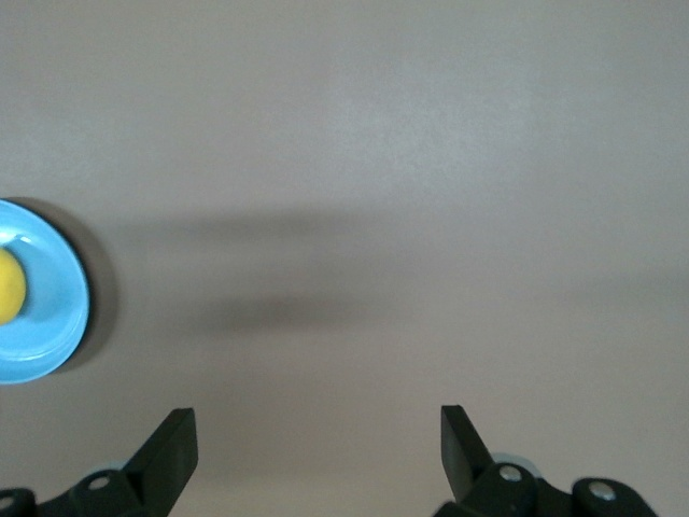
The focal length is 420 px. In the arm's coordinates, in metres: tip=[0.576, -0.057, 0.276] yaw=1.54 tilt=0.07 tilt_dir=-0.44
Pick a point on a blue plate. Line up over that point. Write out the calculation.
Blue plate: pixel (39, 339)
Going straight down, the gripper lands at: (341, 268)
Offset right in the picture ≈ -0.331 m
Offset up in the picture ≈ -0.076 m
Picture right, in the arm's axes = (cos(yaw), sin(yaw)) = (cos(1.54), sin(1.54)) = (0.031, 1.000)
Picture up, in the arm's axes = (-sin(yaw), cos(yaw)) = (-1.000, 0.031)
Move = offset right × picture right + offset up × picture up = -0.331 × (0.031, 1.000) + (-0.076) × (-1.000, 0.031) = (0.066, -0.333) m
Goal = tip + move = (0.576, -0.057) + (0.066, -0.333) = (0.642, -0.390) m
Length of the move = √(0.066² + (-0.333)²) = 0.339 m
Lined up before moving (within 0.02 m)? 0.339 ≥ 0.02, so no
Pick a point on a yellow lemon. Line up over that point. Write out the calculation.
Yellow lemon: pixel (13, 280)
Going straight down, the gripper lands at: (341, 268)
Offset right in the picture ≈ -0.328 m
Offset up in the picture ≈ -0.004 m
Picture right, in the arm's axes = (cos(yaw), sin(yaw)) = (cos(1.54), sin(1.54)) = (0.031, 1.000)
Picture up, in the arm's axes = (-sin(yaw), cos(yaw)) = (-1.000, 0.031)
Move = offset right × picture right + offset up × picture up = -0.328 × (0.031, 1.000) + (-0.004) × (-1.000, 0.031) = (-0.006, -0.328) m
Goal = tip + move = (0.576, -0.057) + (-0.006, -0.328) = (0.570, -0.385) m
Length of the move = √((-0.006)² + (-0.328)²) = 0.328 m
Lined up before moving (within 0.02 m)? 0.328 ≥ 0.02, so no
